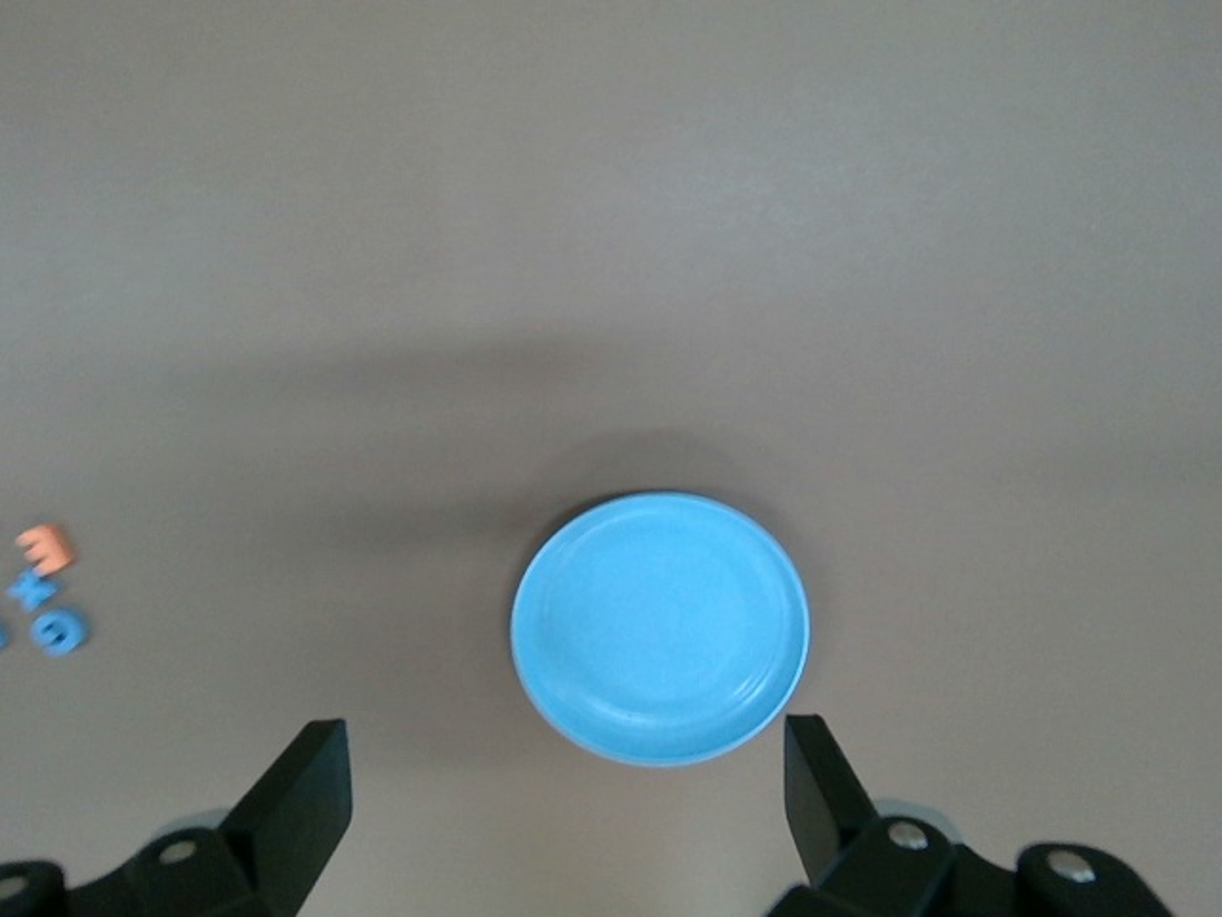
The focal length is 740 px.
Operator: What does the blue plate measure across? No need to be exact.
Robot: Approx. 0.20 m
